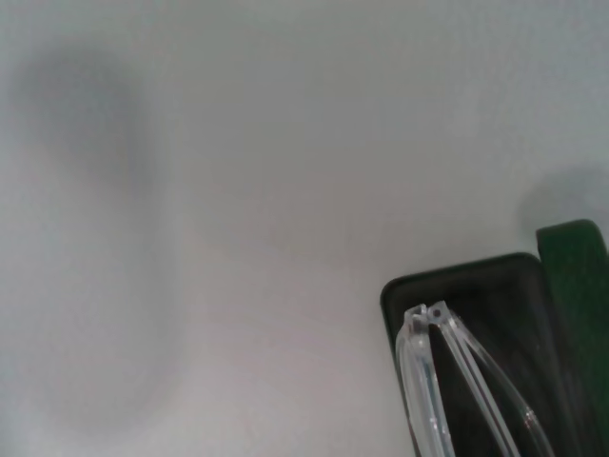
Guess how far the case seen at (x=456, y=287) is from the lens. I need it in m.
Approximately 0.238 m
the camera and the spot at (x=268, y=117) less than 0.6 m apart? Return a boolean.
True
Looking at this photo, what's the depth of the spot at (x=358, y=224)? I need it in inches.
Approximately 10.4 in
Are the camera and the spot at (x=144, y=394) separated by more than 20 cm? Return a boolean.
True
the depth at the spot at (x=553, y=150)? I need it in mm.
Approximately 259 mm
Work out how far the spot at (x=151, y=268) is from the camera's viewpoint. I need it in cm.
Approximately 26.6 cm
